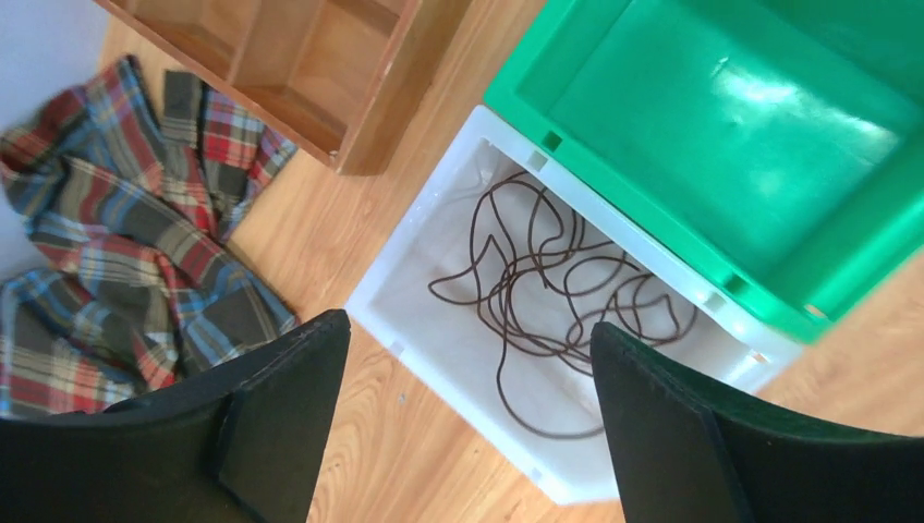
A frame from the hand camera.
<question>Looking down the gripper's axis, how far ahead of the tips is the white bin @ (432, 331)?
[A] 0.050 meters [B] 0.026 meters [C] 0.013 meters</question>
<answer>A</answer>
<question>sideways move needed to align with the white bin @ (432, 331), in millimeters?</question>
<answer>left 20 millimeters</answer>
